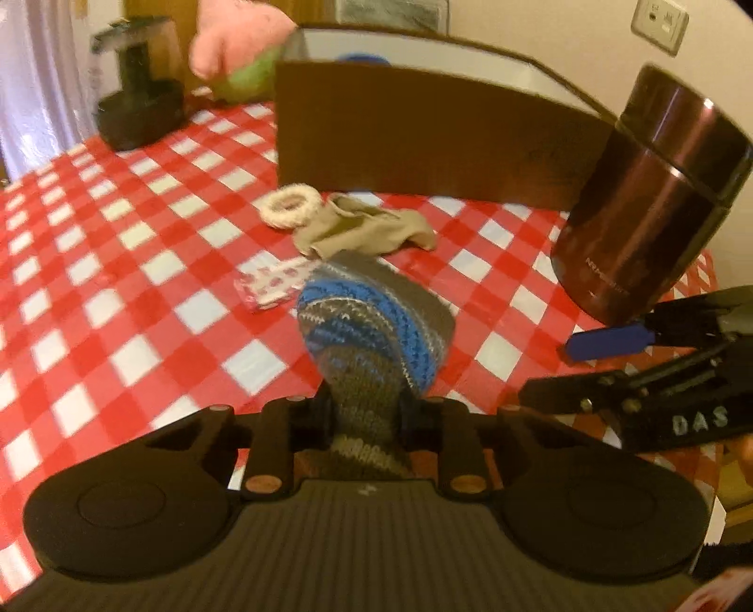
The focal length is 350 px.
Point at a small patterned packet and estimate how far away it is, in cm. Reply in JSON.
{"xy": [275, 285], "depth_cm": 22.5}
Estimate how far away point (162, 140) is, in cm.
34.1
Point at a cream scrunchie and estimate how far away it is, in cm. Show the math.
Location: (292, 205)
Opposite edges: (260, 218), (320, 196)
Size in pixels = √((320 - 260)² + (218 - 196)²) = 64 px
Physical size ≈ 4.9 cm
Distance from the camera = focal length × physical size / size in pixels = 350 × 4.9 / 64 = 26.8 cm
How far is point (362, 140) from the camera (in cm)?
25.7
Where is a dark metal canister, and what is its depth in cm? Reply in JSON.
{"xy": [654, 197], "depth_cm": 16.0}
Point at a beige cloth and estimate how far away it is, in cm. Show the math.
Location: (367, 230)
Opposite edges: (293, 230), (426, 220)
Size in pixels = √((426 - 293)² + (230 - 220)²) = 133 px
Physical size ≈ 10.1 cm
Distance from the camera = focal length × physical size / size in pixels = 350 × 10.1 / 133 = 26.6 cm
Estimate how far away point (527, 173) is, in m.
0.29
